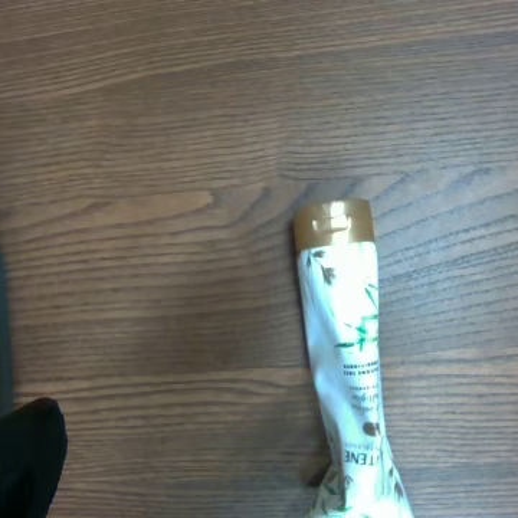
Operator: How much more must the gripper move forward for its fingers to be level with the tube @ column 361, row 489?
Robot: Estimated 0.101 metres.
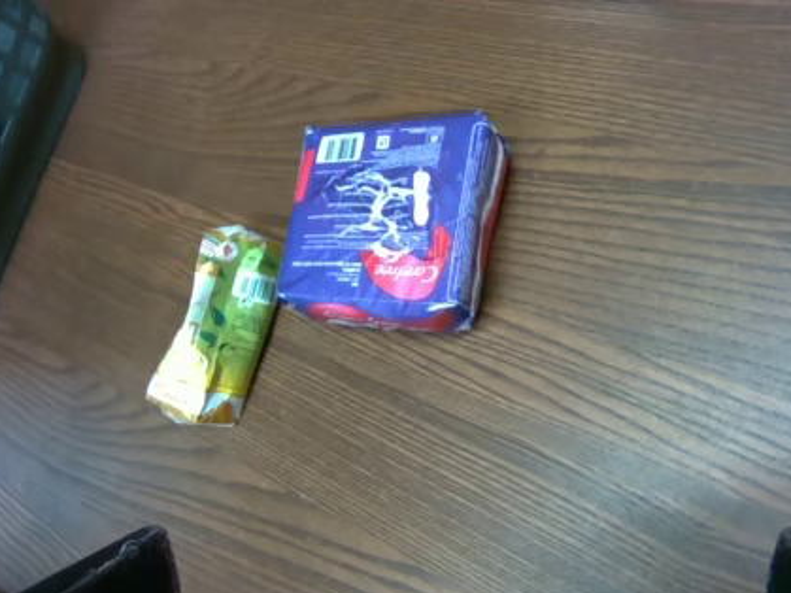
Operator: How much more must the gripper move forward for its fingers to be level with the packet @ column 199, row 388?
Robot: Estimated 0.280 metres.
